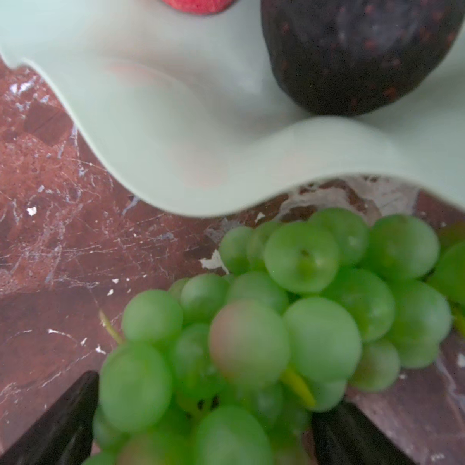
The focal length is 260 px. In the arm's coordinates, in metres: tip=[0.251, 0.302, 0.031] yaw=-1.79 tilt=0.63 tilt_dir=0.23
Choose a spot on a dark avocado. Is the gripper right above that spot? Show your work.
Dark avocado: at (354, 52)
Going straight down, the gripper lands at: (211, 361)
Error right in the image ≈ 0.050 m
Error up in the image ≈ 0.091 m
Image right, in the arm's axes = (cos(yaw), sin(yaw)) = (cos(-1.79), sin(-1.79)) = (-0.217, -0.976)
Image up, in the arm's axes = (-sin(yaw), cos(yaw)) = (0.976, -0.217)
Move = error right × image right + error up × image up = 0.050 × (-0.217, -0.976) + 0.091 × (0.976, -0.217) = (0.078, -0.069) m
New position = tip + move = (0.251, 0.302) + (0.078, -0.069) = (0.329, 0.233) m
Distance to move = √(0.078² + (-0.069)²) = 0.104 m
Lined up (within 0.02 m)? 0.104 ≥ 0.02, so no
